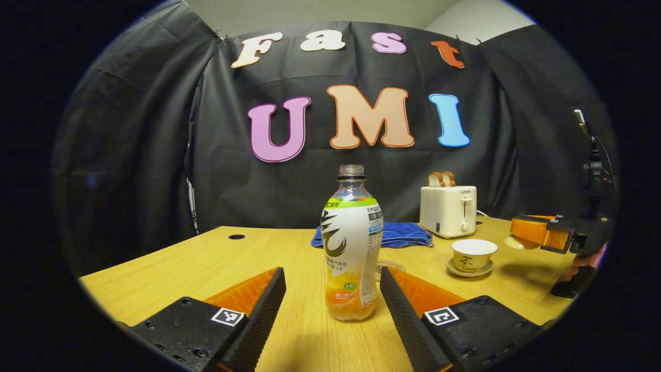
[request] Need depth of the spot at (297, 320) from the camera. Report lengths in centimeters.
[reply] ~17.9 centimeters
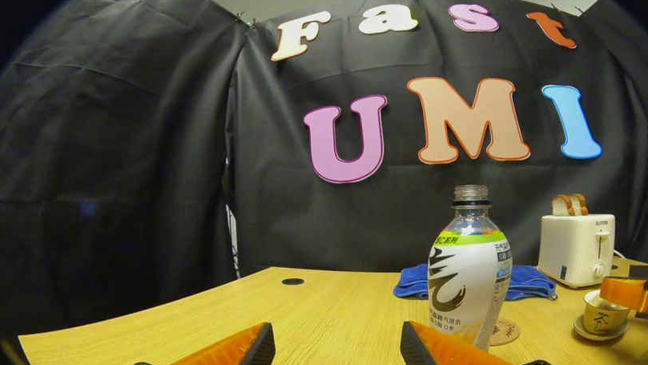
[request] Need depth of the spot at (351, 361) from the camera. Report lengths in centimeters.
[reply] ~21.5 centimeters
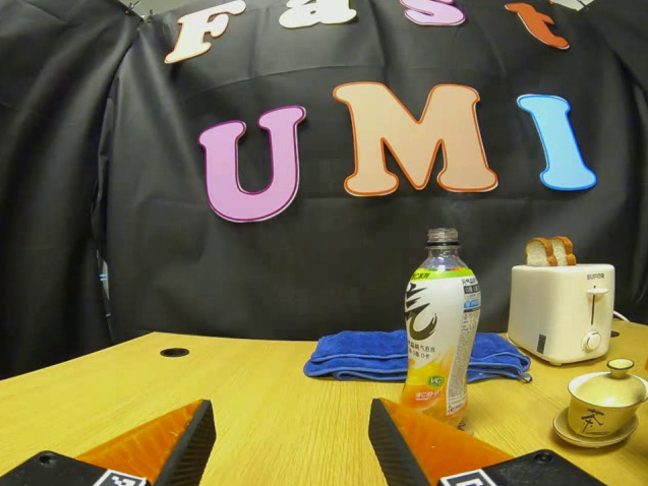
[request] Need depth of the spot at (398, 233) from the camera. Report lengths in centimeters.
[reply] ~69.6 centimeters
